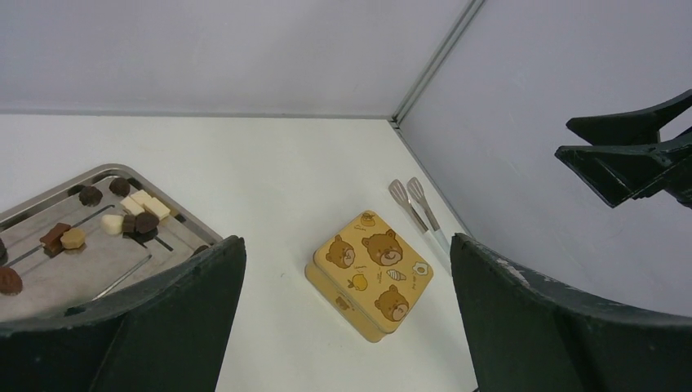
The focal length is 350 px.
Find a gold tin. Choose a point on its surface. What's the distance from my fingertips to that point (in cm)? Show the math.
Where the fingertips would meet: at (346, 241), depth: about 14.9 cm
Gold tin: at (368, 273), depth: about 61.3 cm
Forward = object depth - fingertip depth = 61.3 - 14.9 = 46.4 cm
Right of the fingertips: about 3.1 cm
Down from the fingertips: about 11.3 cm
Distance = sqrt(forward^2 + right^2 + down^2) = sqrt(46.4^2 + 3.1^2 + 11.3^2) = 47.9 cm
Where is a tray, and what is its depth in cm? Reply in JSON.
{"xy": [68, 279], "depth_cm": 46.2}
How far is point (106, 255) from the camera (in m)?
0.500
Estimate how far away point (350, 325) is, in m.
0.599
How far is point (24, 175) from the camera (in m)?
0.519
